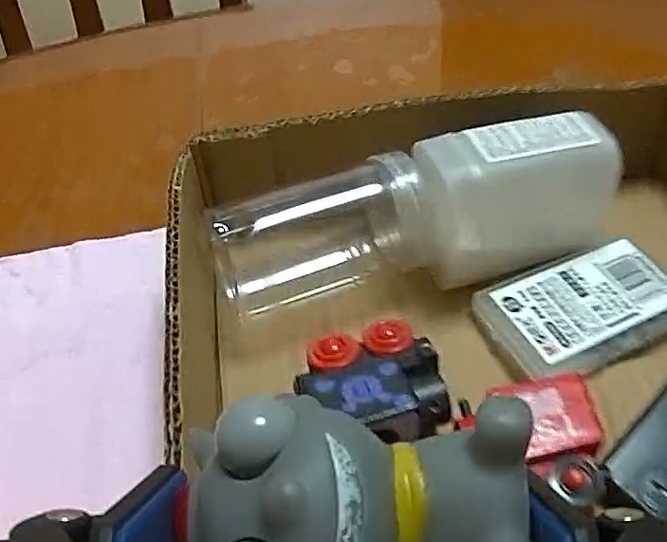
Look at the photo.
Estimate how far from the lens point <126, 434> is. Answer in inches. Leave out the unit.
11.3
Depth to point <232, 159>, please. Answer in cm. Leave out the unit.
31.5
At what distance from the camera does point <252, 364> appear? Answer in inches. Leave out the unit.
11.5
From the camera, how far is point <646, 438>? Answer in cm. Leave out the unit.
24.0
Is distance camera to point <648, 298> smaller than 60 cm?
Yep.
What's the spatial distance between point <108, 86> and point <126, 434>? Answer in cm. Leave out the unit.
28.7
